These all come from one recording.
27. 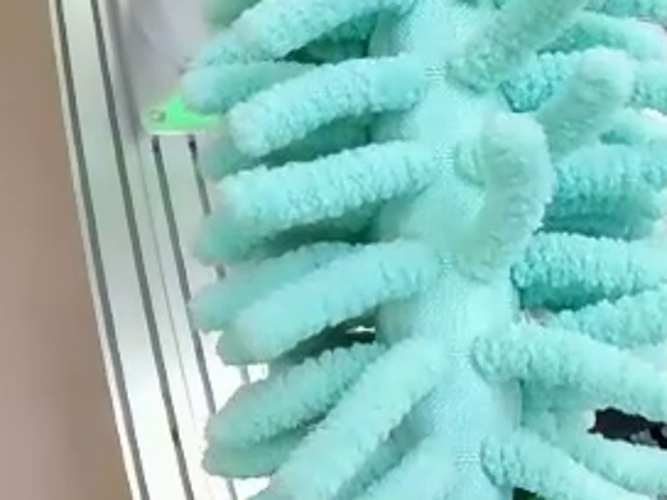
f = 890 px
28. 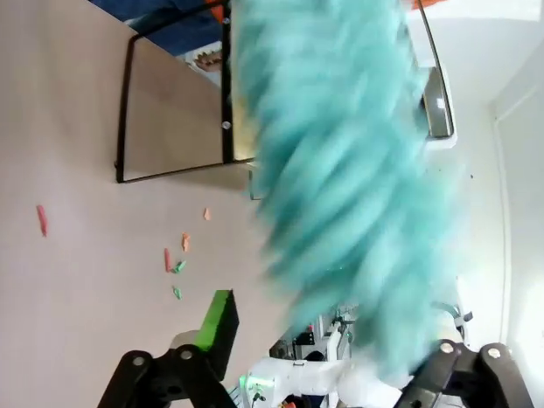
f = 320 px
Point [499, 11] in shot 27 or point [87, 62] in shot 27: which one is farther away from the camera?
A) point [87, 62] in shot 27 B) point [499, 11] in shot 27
A
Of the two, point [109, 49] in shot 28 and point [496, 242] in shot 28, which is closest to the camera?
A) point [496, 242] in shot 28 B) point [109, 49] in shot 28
B
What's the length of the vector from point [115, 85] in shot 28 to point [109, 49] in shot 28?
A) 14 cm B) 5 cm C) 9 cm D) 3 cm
B
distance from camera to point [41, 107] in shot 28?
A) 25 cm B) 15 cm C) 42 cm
A
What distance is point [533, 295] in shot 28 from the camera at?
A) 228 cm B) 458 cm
A
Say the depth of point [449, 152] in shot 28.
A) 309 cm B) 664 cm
A
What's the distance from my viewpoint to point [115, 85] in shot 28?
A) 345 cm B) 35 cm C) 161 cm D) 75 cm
B
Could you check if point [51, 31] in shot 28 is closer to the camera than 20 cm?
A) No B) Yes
A
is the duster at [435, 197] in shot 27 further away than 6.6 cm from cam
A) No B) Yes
B
